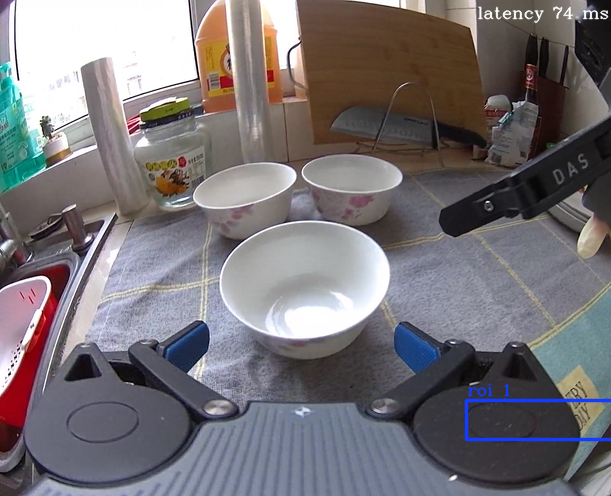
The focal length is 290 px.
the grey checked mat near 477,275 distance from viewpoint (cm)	24
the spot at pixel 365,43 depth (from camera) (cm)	34
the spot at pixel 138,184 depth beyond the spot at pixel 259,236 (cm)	16
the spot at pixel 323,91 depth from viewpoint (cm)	36
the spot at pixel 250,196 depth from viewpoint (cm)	34
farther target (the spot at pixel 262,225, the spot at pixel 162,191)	spot at pixel 162,191
